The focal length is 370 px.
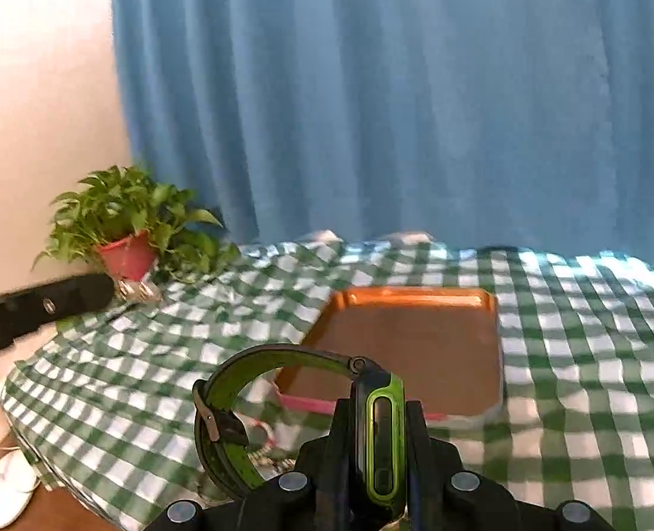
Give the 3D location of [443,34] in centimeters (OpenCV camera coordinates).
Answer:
(17.6, -40.0, 50.7)

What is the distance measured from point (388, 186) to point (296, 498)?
2.319 ft

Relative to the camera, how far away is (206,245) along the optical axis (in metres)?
0.80

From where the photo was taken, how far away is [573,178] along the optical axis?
19.94 inches

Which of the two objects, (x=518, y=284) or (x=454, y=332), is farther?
(x=518, y=284)

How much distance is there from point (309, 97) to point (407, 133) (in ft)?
0.72

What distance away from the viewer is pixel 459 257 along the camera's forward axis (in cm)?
67.6

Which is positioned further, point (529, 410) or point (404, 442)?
point (529, 410)

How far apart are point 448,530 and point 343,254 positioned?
0.72m

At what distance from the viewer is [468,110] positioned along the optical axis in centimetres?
54.8

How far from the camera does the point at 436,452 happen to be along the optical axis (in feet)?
0.27

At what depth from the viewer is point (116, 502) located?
28.3cm

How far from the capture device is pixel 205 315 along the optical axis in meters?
0.62

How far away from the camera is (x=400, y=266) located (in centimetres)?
67.3

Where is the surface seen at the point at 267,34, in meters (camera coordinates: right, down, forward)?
(-0.141, -0.493, 0.659)

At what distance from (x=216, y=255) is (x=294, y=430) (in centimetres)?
55.7

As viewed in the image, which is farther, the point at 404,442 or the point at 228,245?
the point at 228,245

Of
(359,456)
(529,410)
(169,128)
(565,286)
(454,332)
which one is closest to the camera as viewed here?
(359,456)

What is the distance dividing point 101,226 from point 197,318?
14.24 inches

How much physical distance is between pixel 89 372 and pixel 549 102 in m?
0.89

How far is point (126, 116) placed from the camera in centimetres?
87.1

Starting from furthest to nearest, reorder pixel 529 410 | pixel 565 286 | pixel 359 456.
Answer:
1. pixel 565 286
2. pixel 529 410
3. pixel 359 456

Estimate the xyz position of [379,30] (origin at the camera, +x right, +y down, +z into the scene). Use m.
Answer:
(0.082, -0.458, 0.596)
